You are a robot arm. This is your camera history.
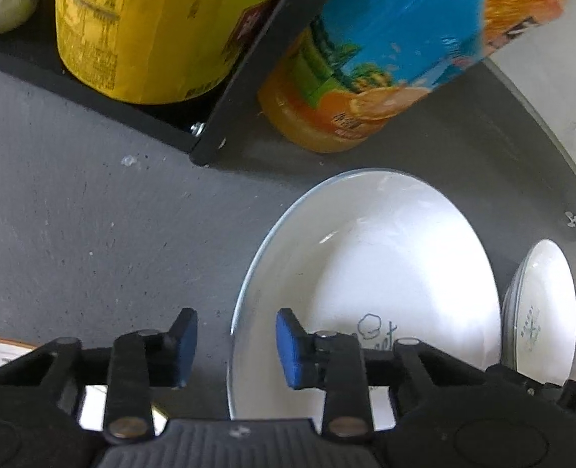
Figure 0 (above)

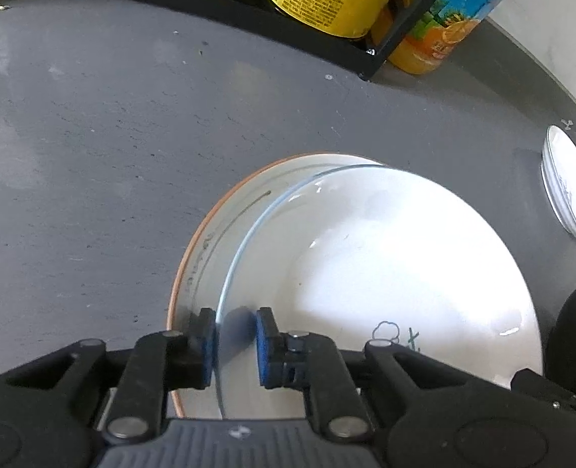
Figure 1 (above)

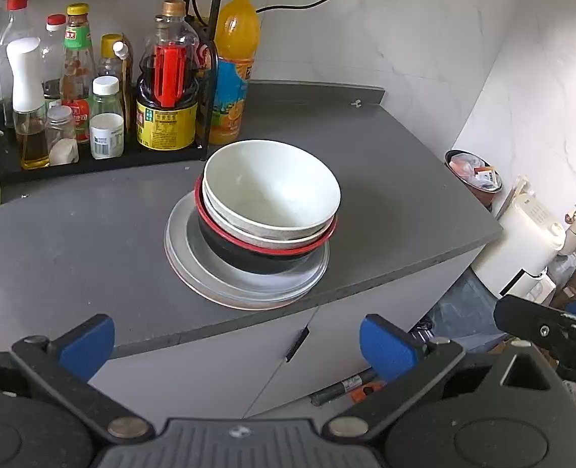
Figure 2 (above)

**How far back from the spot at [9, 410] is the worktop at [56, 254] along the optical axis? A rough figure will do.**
~15 inches.

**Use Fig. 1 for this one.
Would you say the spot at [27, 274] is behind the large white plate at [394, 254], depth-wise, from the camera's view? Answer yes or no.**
No.

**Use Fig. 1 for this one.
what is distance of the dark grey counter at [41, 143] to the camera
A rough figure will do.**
~7 inches.

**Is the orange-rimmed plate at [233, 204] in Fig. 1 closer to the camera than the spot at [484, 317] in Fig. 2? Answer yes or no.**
Yes.

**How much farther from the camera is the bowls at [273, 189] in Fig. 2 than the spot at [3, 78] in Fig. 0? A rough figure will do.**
14 inches.

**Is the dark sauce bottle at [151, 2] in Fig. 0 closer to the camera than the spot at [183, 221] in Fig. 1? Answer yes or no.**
Yes.

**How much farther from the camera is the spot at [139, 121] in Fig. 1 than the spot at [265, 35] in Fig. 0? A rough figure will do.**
4 inches.

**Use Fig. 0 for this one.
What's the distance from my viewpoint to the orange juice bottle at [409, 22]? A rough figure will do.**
~5 inches.

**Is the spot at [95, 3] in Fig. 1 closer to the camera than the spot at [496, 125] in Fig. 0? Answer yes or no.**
Yes.

